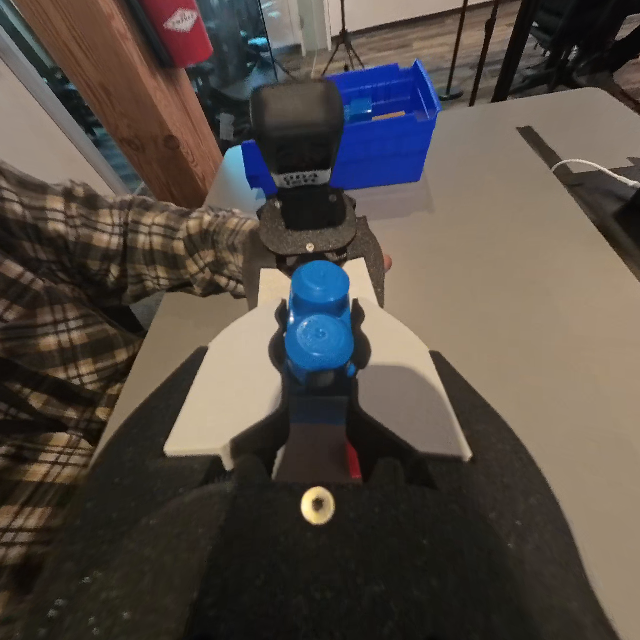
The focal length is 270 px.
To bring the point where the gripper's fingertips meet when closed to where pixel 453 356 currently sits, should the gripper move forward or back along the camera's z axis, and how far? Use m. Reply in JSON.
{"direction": "forward", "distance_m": 0.131}

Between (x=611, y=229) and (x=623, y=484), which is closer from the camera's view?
(x=623, y=484)

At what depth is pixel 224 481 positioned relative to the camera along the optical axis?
0.216 ft

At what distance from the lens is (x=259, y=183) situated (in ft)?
1.478

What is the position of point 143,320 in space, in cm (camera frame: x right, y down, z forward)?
(-32.5, 0.2, 49.3)

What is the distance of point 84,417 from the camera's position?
1.051ft

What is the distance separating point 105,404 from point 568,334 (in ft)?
1.751

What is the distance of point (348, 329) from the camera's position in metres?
0.108

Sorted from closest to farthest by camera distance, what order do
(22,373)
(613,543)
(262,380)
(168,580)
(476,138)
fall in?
(168,580) < (262,380) < (613,543) < (22,373) < (476,138)

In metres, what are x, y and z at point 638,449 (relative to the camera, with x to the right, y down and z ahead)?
(0.249, 0.101, 0.210)

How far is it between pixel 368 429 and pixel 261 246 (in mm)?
164

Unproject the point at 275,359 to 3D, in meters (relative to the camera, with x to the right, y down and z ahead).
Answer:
(-0.016, 0.014, 0.096)

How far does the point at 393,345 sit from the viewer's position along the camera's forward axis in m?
0.095

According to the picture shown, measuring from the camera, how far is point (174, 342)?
1.128 feet

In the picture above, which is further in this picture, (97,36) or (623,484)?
(97,36)

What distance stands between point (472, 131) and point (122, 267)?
0.636 m

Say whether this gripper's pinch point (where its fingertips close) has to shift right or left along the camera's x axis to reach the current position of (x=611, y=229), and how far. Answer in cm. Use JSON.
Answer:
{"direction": "right", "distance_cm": 35.6}

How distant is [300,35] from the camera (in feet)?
11.471

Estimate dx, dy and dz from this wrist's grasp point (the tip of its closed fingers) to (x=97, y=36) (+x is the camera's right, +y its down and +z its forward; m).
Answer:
(-0.408, -0.511, 0.349)

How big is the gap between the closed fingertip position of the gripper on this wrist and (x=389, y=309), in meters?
0.194

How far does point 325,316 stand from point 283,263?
10.8cm

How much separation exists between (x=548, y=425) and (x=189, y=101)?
0.919 metres

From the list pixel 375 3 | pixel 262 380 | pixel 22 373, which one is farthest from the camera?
pixel 375 3

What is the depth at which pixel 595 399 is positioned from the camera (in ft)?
0.765

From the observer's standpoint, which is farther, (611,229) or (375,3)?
(375,3)

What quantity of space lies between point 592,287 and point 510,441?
0.343m

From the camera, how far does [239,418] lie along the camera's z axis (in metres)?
0.069
